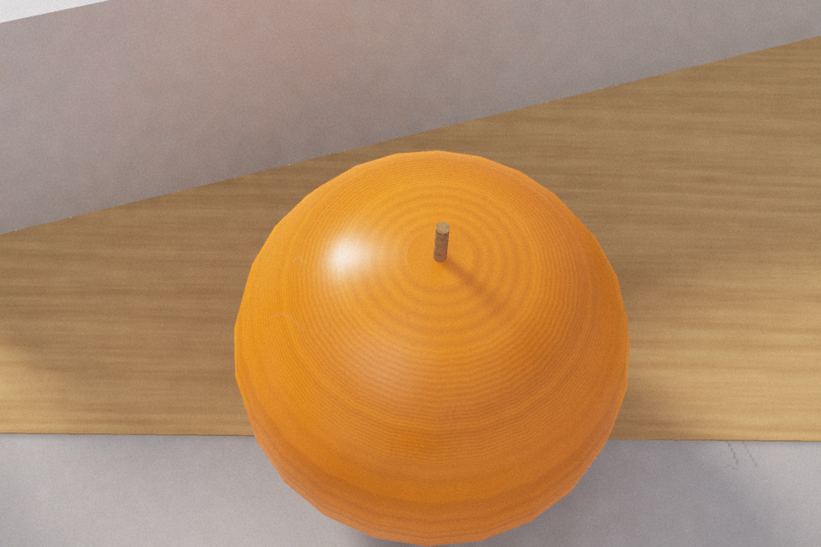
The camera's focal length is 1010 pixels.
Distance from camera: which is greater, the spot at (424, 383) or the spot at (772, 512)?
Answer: spot at (772, 512)
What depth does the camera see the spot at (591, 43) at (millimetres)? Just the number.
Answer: 285
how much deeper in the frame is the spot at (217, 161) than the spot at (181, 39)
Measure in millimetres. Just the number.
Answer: 43
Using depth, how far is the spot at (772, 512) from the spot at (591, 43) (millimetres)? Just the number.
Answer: 134
